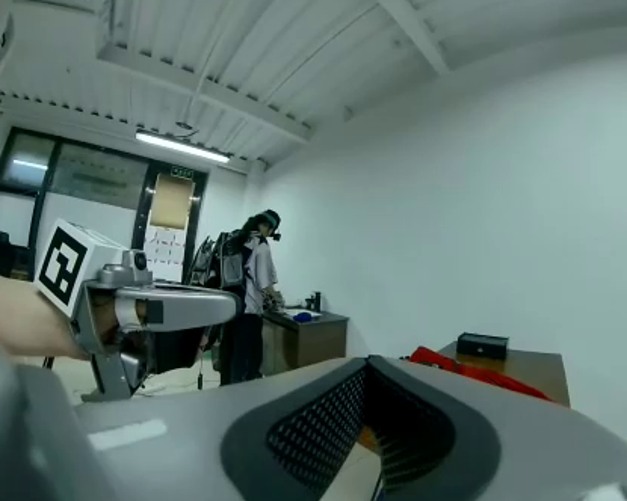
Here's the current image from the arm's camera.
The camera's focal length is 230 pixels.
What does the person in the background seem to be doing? Working at a desk or table
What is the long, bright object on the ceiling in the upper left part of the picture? It is a lit tube-style ceiling light.
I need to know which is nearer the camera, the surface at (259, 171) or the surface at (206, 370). The surface at (206, 370).
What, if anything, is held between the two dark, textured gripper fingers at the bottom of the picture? Nothing visible
